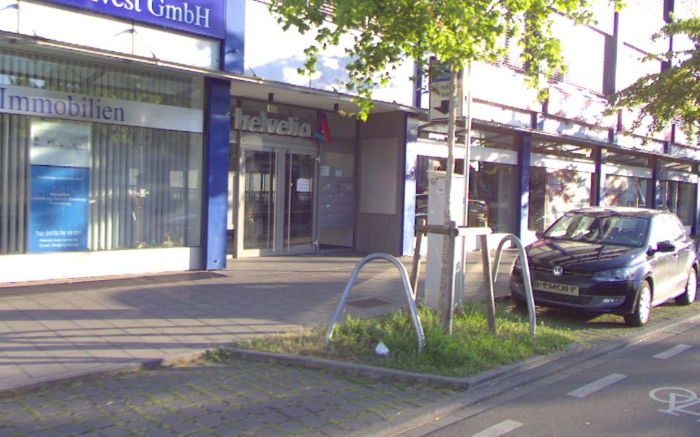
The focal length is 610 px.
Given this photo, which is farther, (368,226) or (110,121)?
(368,226)

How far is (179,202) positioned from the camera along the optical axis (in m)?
10.2

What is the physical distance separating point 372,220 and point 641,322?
6675mm

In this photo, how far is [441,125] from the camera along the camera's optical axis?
17.5 m

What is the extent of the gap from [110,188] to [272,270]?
2862 millimetres

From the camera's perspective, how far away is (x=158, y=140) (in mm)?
10785

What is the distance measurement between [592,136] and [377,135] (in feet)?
22.9

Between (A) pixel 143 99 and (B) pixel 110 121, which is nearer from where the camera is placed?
(B) pixel 110 121

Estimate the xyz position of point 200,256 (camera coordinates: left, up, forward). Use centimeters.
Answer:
(243, -59, 975)

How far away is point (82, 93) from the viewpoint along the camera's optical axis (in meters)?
8.11

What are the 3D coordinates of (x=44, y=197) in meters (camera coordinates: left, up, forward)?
(4.20, 0.27, 7.95)

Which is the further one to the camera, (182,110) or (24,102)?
(182,110)

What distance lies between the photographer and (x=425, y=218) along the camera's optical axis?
6748 mm

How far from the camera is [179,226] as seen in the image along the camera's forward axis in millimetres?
10169

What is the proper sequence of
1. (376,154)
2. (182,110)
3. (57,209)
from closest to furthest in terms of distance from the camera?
(57,209), (182,110), (376,154)

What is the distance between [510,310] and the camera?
7.95 m

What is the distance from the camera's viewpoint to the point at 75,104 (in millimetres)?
7973

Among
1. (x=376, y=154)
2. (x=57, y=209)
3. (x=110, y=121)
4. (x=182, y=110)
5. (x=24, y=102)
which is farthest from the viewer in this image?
(x=376, y=154)

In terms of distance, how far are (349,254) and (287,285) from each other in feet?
14.4

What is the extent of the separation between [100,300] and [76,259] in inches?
66.2

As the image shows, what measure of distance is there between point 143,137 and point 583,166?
15.0m

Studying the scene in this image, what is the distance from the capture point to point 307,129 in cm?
1572

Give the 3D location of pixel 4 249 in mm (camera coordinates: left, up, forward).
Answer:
(4762, -417, 7902)
